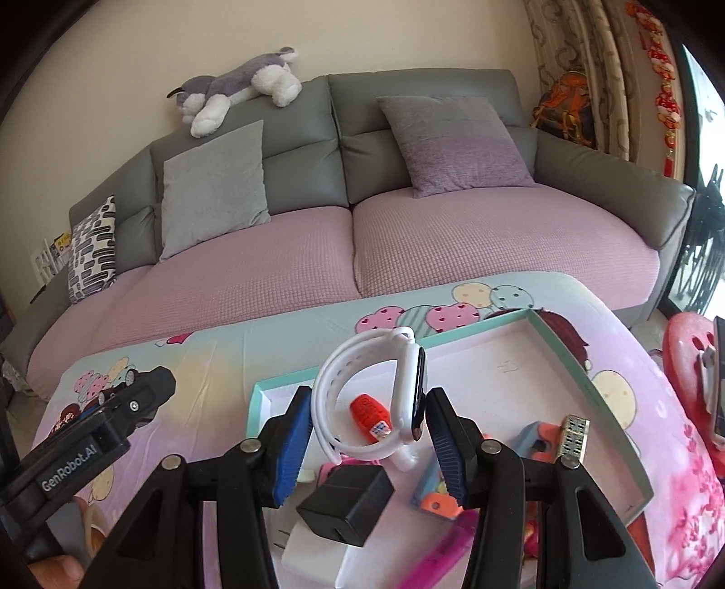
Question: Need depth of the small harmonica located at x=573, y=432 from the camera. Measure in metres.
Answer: 0.146 metres

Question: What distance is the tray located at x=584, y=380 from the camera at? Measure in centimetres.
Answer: 18.7 centimetres

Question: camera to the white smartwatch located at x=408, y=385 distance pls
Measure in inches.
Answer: 4.1 inches

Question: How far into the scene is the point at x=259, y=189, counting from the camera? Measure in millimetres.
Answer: 731 millimetres

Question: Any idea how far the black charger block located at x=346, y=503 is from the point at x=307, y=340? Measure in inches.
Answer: 8.8 inches

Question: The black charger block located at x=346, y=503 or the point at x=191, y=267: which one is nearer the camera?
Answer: the black charger block located at x=346, y=503

